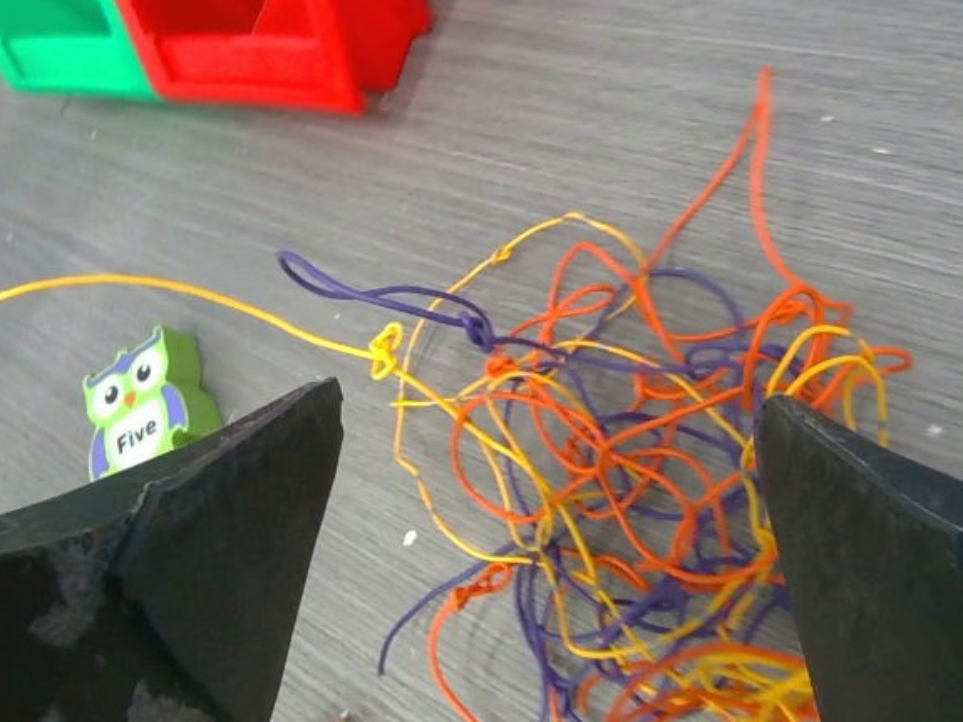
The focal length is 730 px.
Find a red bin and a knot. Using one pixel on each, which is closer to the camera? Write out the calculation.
Red bin: at (277, 17), depth ≈ 36.1 cm
Knot: at (386, 344), depth ≈ 28.2 cm
Compare the depths: 28.2 < 36.1
Answer: knot
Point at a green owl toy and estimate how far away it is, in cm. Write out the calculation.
Location: (154, 412)
Edges: (89, 418), (200, 375)
Span in the image = √((200 − 89)² + (418 − 375)²) = 119 px
Actual span ≈ 5.0 cm
Depth = focal length × actual span ÷ span in the image = 730 × 5.0 ÷ 119 = 30.7 cm
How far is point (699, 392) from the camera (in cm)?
23.3
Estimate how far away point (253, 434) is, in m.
0.111
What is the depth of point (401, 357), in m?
0.279
